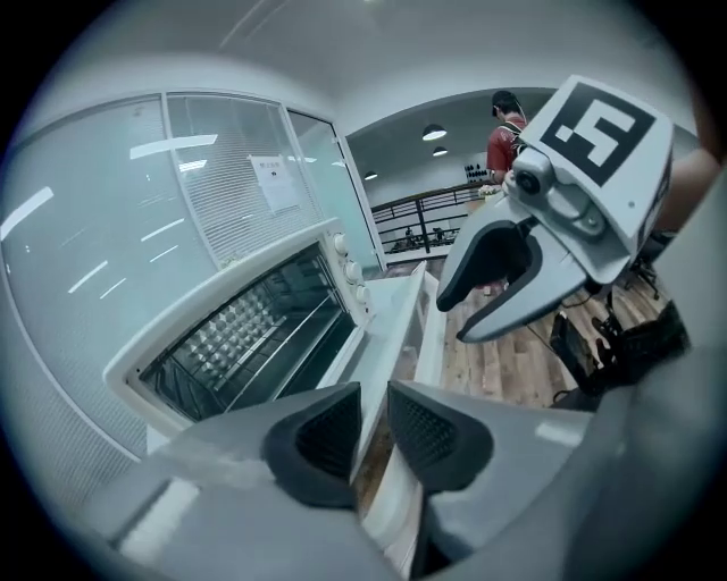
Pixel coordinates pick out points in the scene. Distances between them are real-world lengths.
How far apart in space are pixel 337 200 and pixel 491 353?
2.09 meters

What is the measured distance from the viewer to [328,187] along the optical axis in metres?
1.73

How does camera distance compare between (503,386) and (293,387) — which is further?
(503,386)

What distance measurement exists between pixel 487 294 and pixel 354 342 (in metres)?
1.55

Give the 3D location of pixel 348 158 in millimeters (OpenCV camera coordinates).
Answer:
(-252, -1831, 1962)

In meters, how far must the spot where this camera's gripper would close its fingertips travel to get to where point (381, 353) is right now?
0.25

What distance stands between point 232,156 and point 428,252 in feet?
8.33

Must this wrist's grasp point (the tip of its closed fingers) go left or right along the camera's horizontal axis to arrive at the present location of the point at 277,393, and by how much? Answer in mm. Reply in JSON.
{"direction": "left", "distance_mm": 144}

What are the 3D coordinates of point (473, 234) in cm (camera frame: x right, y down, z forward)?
(8.8, -5.0, 12.6)

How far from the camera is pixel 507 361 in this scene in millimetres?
850

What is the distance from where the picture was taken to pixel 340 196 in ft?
6.22

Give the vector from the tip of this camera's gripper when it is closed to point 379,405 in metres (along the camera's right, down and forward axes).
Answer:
(0.013, 0.130, 0.141)

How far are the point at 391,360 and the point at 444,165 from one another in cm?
591.7

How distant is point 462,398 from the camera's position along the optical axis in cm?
6.9

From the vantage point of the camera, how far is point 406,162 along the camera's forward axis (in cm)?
421.8

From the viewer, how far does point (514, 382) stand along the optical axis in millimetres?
728

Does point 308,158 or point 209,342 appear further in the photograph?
point 308,158

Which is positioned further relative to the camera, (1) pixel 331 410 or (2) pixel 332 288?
(2) pixel 332 288

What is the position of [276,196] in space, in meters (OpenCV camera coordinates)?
(-0.687, -0.739, 1.121)

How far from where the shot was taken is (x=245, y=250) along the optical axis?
938 millimetres

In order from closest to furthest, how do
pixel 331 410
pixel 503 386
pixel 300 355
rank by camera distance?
pixel 331 410, pixel 300 355, pixel 503 386

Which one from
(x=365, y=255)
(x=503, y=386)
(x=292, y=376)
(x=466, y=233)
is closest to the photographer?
(x=466, y=233)

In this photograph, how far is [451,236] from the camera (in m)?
2.44

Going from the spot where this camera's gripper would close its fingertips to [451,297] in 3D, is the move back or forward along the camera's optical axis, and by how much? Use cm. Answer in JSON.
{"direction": "forward", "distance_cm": 2.7}

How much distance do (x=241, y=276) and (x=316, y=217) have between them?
4.973 ft

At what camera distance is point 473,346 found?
3.423 feet

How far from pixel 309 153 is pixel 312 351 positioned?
201.5 centimetres
